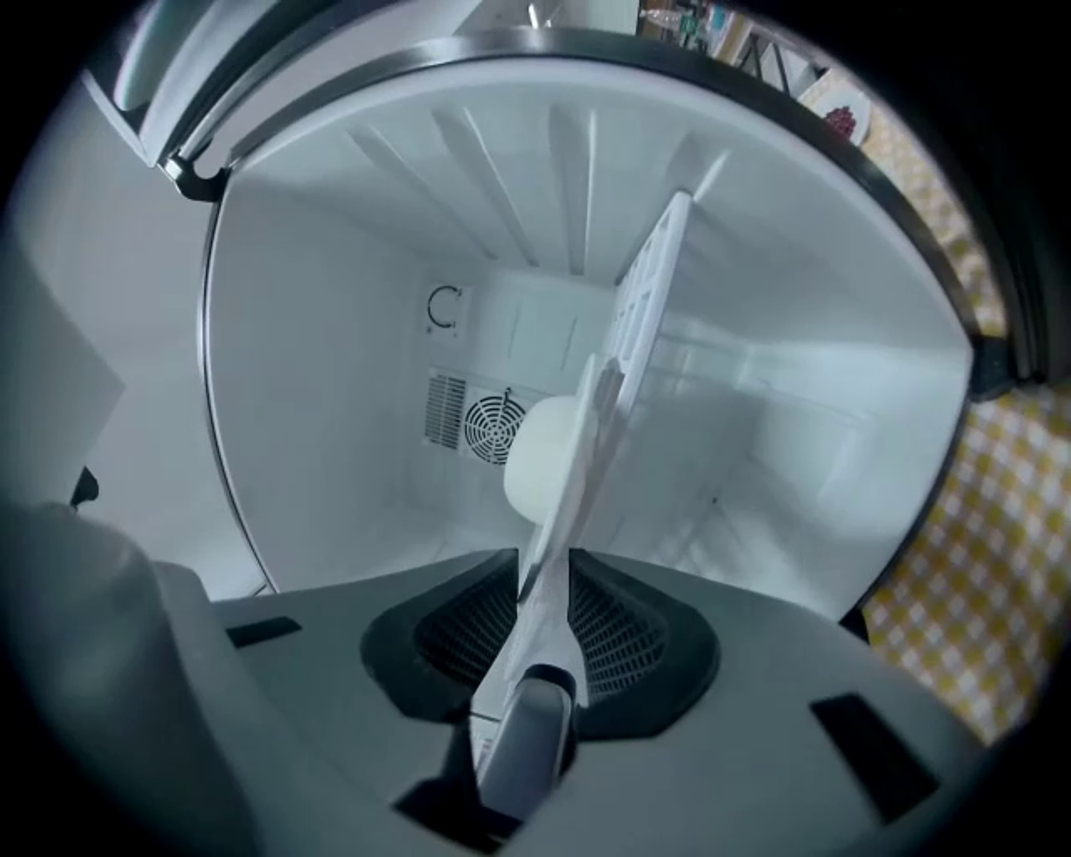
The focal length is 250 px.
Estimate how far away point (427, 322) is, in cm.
26.3
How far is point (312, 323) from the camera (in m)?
0.152
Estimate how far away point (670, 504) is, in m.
0.277
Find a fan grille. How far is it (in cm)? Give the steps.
Position in the image: (491, 425)
Endpoints: (478, 456), (505, 390)
Apparent size = √((505 - 478)² + (456 - 390)²) = 71 px
Physical size ≈ 8.5 cm
Depth = focal length × physical size / apparent size = 250 × 8.5 / 71 = 29.9 cm
